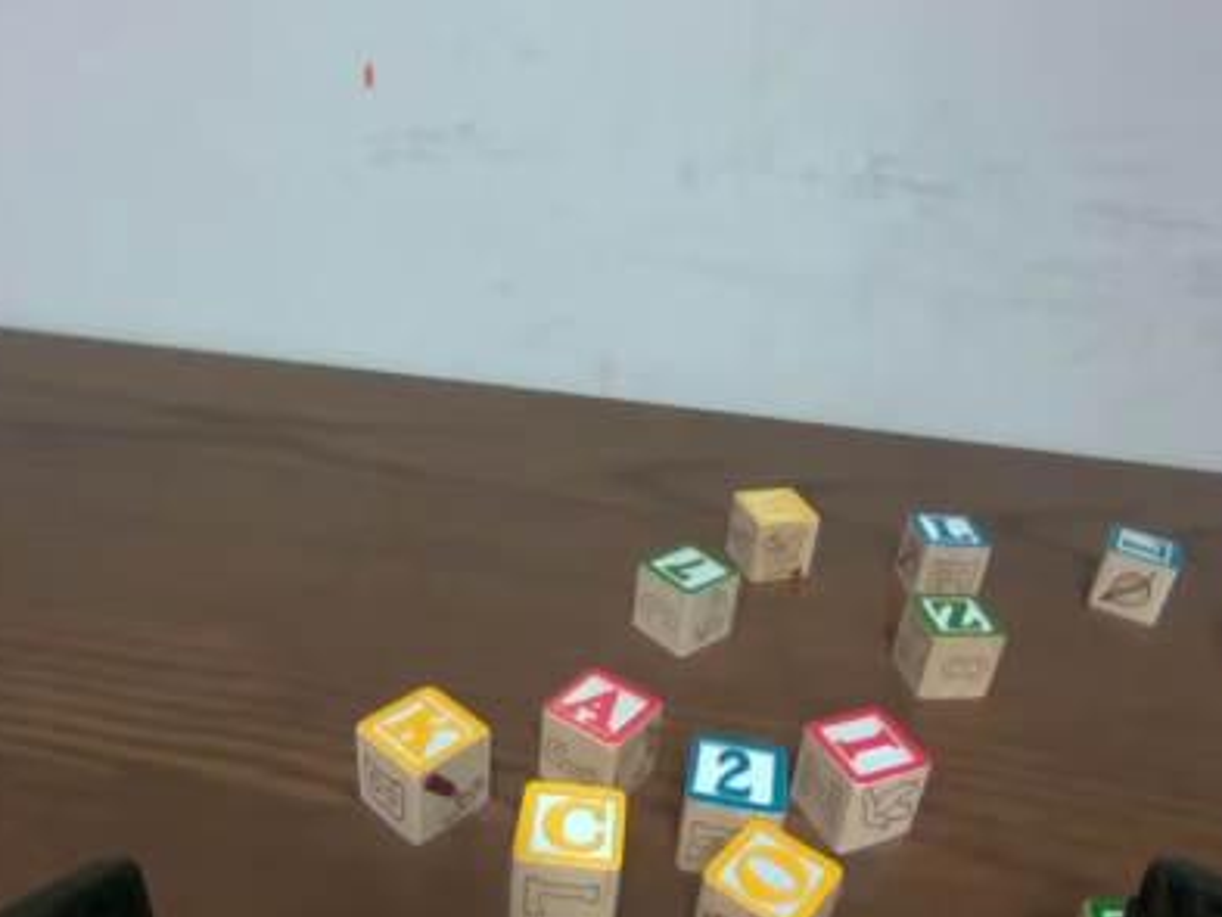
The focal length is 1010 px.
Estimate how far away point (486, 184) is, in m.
0.566
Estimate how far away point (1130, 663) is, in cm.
42.9
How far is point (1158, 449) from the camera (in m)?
0.614
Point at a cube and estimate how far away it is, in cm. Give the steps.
Position in the image: (421, 741)
Endpoints: (365, 797), (483, 726)
Size in pixels = √((483 - 365)² + (797 - 726)²) = 138 px
Physical size ≈ 4.3 cm
Distance = focal length · physical size / size in pixels = 1010 · 4.3 / 138 = 31.5 cm
